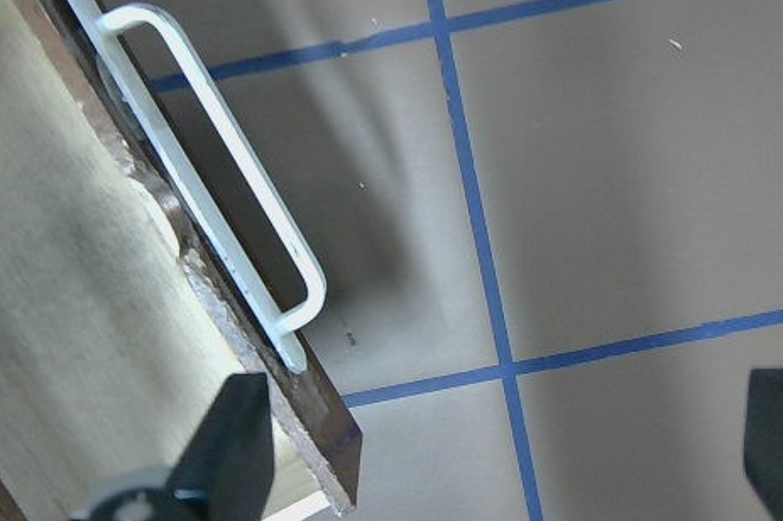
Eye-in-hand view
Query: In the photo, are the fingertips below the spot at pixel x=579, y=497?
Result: no
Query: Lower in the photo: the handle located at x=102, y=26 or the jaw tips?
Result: the jaw tips
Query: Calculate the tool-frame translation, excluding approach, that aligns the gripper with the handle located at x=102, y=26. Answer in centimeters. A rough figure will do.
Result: left by 17 centimeters / up by 7 centimeters
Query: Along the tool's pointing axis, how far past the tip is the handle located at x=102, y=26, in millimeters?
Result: 201 millimeters
